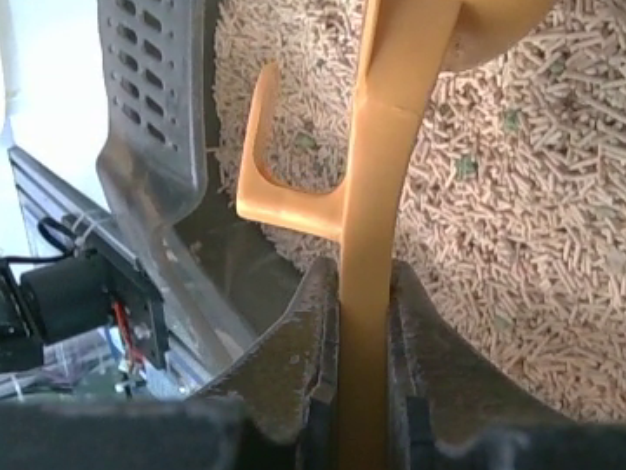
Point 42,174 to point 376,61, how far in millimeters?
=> 682
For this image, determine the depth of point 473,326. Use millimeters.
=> 212
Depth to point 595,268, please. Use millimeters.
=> 175
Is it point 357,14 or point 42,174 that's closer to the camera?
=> point 357,14
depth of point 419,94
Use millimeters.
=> 99
